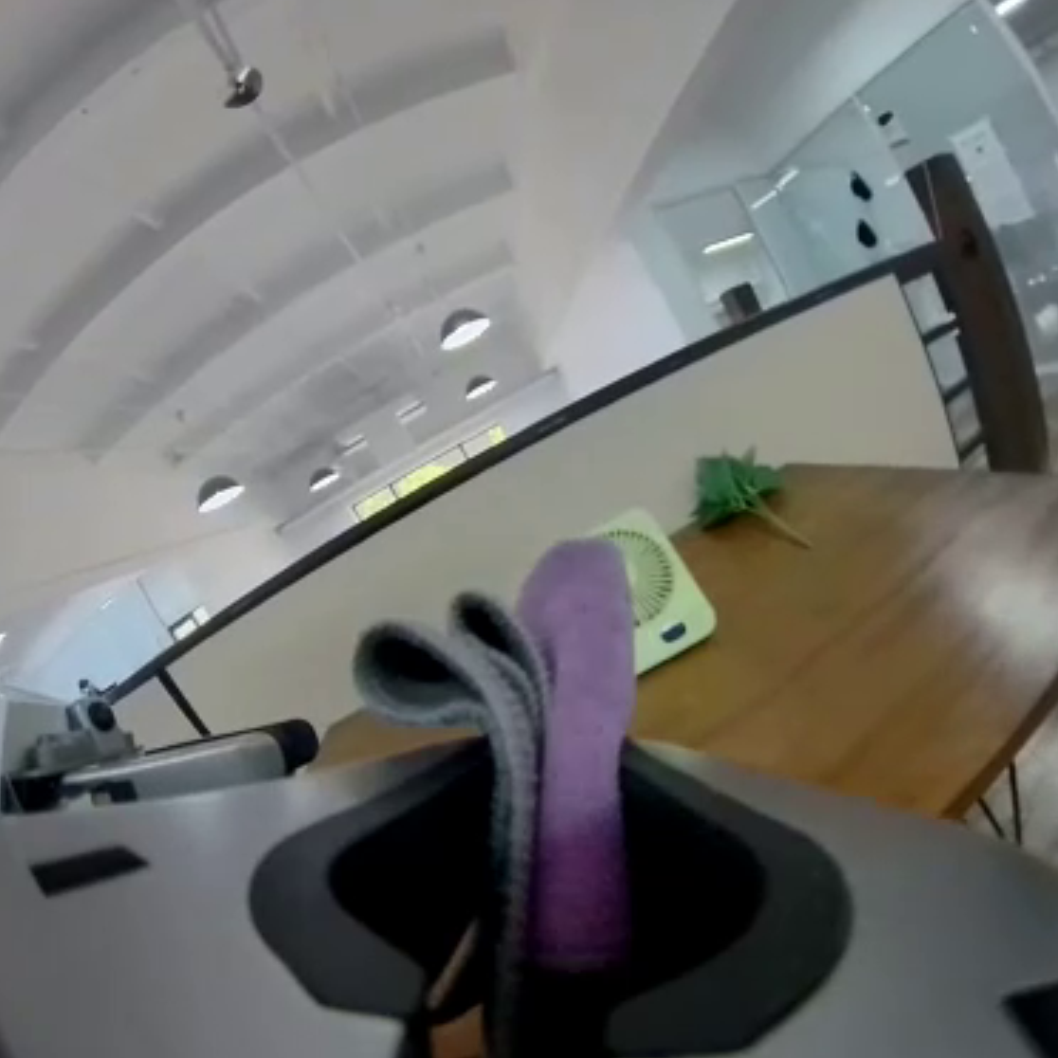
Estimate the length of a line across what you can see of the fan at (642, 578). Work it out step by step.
True span ≈ 15.9 cm
Edge pixels: (610, 520), (681, 650)
Span in pixels = √((681 − 610)² + (650 − 520)²) = 148 px
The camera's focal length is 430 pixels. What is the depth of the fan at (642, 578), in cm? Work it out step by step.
Depth = focal length × true span ÷ span in pixels = 430 × 15.9 ÷ 148 = 46.2 cm
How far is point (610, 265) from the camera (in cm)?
335.5
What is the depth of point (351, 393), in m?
5.088
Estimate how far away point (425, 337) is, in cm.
498.1
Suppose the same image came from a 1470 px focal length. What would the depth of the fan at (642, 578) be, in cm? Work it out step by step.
Depth = focal length × true span ÷ span in pixels = 1470 × 15.9 ÷ 148 = 157.9 cm
